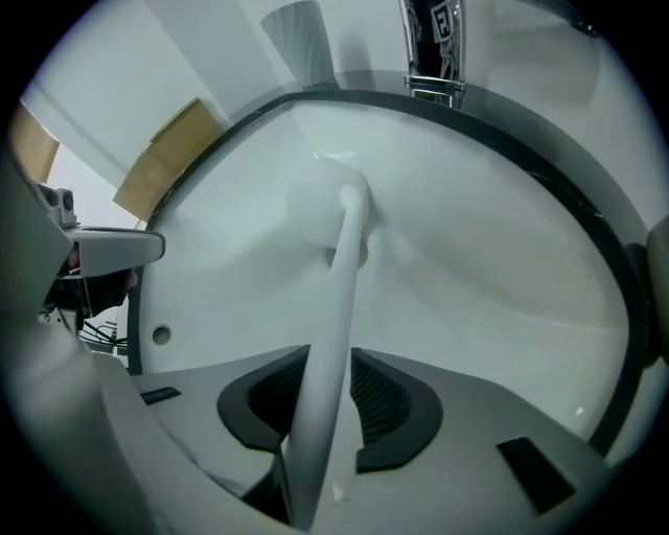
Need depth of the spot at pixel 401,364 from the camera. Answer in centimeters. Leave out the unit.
8
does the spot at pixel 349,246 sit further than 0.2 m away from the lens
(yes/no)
No.
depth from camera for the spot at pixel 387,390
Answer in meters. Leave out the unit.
0.06
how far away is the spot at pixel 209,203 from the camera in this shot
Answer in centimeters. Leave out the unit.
23
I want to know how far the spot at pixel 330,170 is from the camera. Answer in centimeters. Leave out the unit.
16
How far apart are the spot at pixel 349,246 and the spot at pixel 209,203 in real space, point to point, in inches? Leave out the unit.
11
